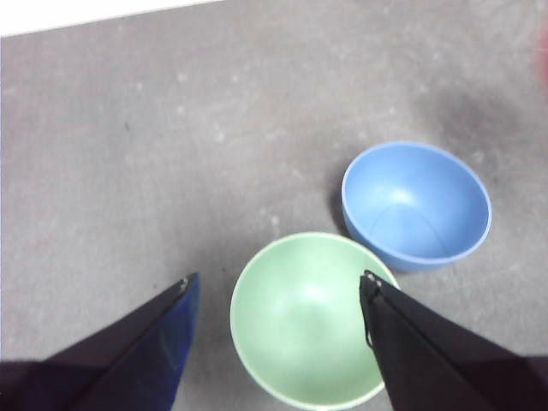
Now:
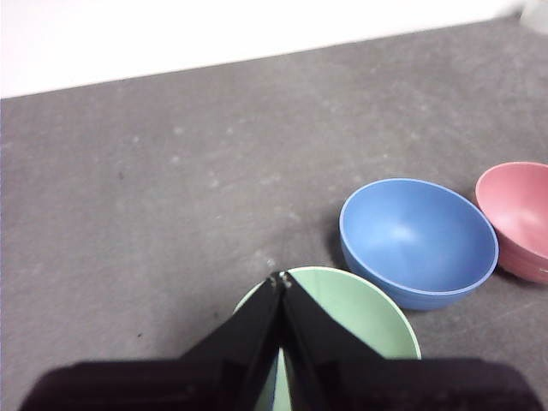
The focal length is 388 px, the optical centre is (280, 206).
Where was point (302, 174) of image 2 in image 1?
[308, 129]
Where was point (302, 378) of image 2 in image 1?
on the gripper
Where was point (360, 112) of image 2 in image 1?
[370, 60]
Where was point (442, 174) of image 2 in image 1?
[447, 132]
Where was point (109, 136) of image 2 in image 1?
[112, 82]
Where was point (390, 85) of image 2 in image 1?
[403, 28]
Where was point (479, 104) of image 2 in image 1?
[493, 54]
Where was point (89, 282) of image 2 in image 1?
[105, 235]
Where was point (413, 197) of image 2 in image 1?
[415, 161]
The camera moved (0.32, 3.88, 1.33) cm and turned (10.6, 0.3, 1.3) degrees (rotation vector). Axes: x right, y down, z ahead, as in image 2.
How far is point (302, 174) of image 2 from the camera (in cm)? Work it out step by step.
Match in image 1: (308, 129)
Lens distortion: small
With the camera's turn undone = (308, 129) rotated by (-10.6, -0.3, -1.3) degrees = (305, 201)
Shift in y = 201 - 174 = 27 px
Pixels from centre = 201 - 206 = -5 px
Depth = (focal length * move down - pixels from centre * move ahead) / shift = (388 * 3.88 - (-5) * 1.33) / 27 = (1505.44 - (-6.65)) / 27 = 1512.09 / 27 = 56.0 cm
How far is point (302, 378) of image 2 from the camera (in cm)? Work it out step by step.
Match in image 1: it moves with the camera, so can't triangulate
Depth ≈ 8.6 cm
